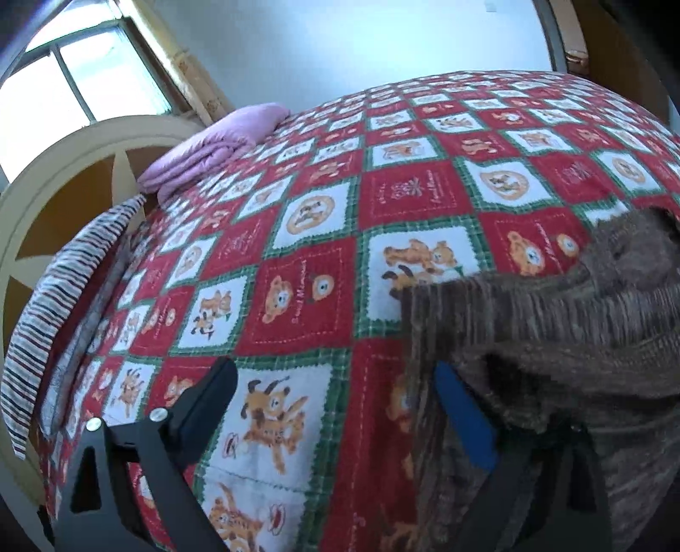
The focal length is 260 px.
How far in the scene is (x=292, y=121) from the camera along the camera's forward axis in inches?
31.15

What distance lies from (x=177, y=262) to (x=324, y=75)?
1.751 metres

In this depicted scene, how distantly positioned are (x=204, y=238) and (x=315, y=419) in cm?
31.6

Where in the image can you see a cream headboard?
(64, 170)

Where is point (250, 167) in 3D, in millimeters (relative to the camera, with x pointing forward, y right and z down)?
(520, -185, -275)

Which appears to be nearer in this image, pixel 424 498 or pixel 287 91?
pixel 424 498

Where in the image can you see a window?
(64, 64)

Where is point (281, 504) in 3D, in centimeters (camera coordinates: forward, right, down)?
(9.6, -2.6, 10.9)

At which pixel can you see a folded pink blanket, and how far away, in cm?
(213, 149), 64.5 cm

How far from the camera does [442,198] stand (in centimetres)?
19.4

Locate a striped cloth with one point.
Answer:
(55, 297)

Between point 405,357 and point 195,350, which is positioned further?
point 195,350

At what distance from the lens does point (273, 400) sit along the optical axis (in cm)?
14.2

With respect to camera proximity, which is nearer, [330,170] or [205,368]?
[205,368]

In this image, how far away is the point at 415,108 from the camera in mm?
397

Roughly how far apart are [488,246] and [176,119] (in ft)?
4.712

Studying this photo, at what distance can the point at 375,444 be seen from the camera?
0.103 m

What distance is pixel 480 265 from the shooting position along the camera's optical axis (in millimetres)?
145

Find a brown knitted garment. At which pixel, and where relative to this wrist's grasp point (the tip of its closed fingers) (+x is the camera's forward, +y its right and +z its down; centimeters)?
(553, 323), offset (-3.8, 10.9, -1.8)

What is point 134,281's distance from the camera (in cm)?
38.9

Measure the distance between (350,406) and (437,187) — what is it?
191 mm

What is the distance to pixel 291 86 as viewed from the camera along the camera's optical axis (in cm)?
140.8
